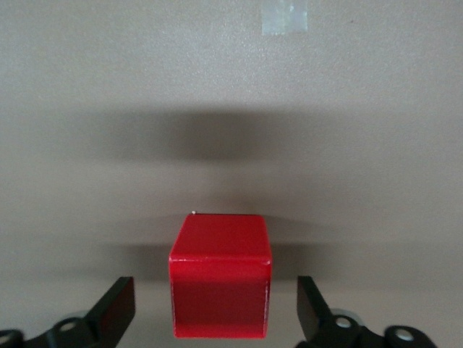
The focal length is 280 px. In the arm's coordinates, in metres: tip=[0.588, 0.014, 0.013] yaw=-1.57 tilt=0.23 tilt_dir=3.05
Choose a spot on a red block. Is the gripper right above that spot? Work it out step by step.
Red block: pixel (221, 255)
Spot straight below the gripper: (216, 283)
Offset right in the image ≈ 0.006 m
Offset up in the image ≈ 0.035 m
Image right, in the arm's axes = (cos(yaw), sin(yaw)) = (cos(-1.57), sin(-1.57)) = (0.001, -1.000)
Image up, in the arm's axes = (-sin(yaw), cos(yaw)) = (1.000, 0.001)
Move = offset right × image right + offset up × image up = 0.006 × (0.001, -1.000) + 0.035 × (1.000, 0.001) = (0.035, -0.006) m
Goal = tip + move = (0.588, 0.014) + (0.035, -0.006) = (0.623, 0.008) m
Distance to move = √(0.035² + (-0.006)²) = 0.036 m
Lined up (within 0.02 m)? 0.036 ≥ 0.02, so no
